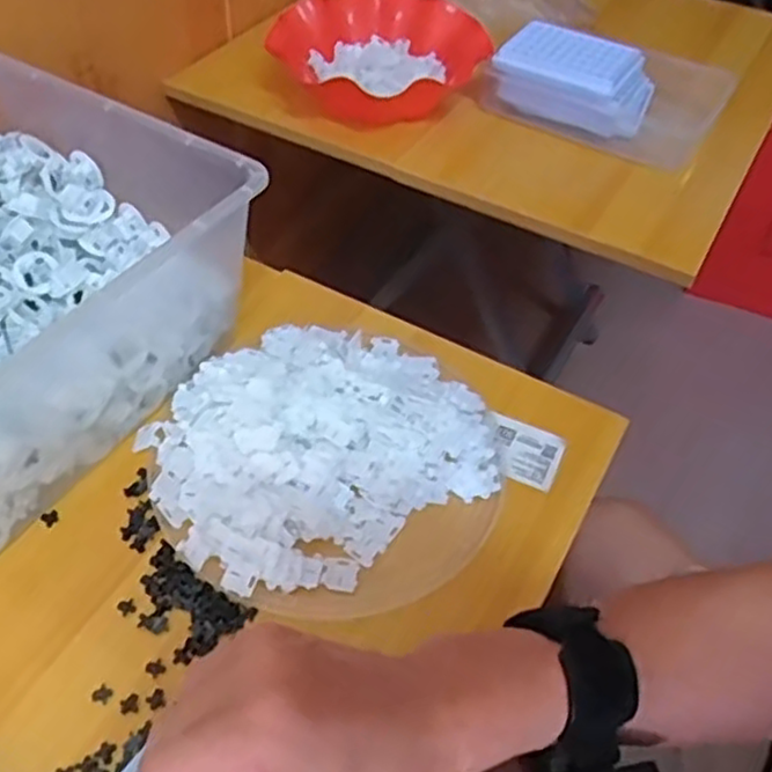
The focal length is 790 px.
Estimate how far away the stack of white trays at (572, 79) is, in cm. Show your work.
Opposite edges: (493, 56), (650, 103)
Physical size ≈ 16.9 cm
Size in pixels = √((650 − 493)² + (103 − 56)²) = 164 px
Distance from the camera = focal length × physical size / size in pixels = 790 × 16.9 / 164 = 81.4 cm
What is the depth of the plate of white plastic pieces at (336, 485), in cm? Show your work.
Opposite edges: (136, 447), (503, 447)
Physical size ≈ 24.2 cm
Size in pixels = 503 − 136 = 367 px
Distance from the camera = focal length × physical size / size in pixels = 790 × 24.2 / 367 = 52.1 cm
